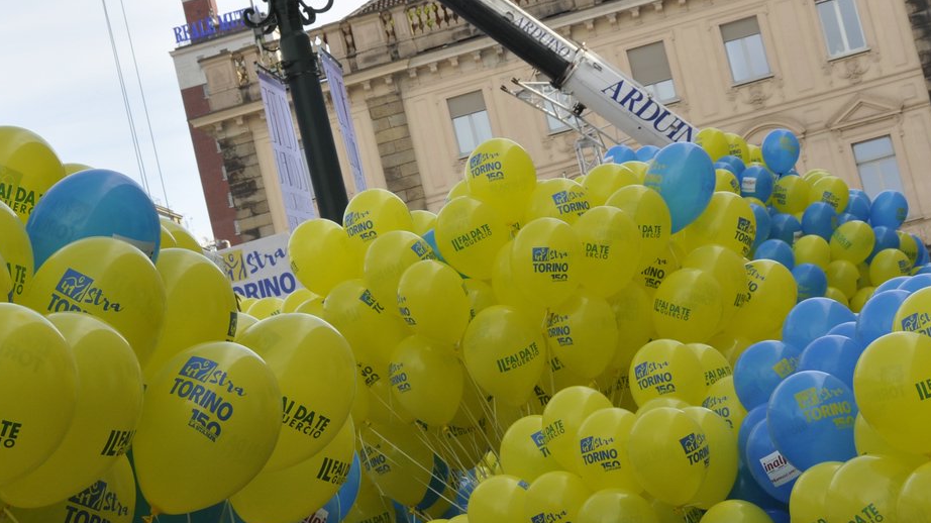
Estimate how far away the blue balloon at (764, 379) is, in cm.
637.5
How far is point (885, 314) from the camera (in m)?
5.29
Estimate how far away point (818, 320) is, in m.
6.52
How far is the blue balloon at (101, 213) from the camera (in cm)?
408.6
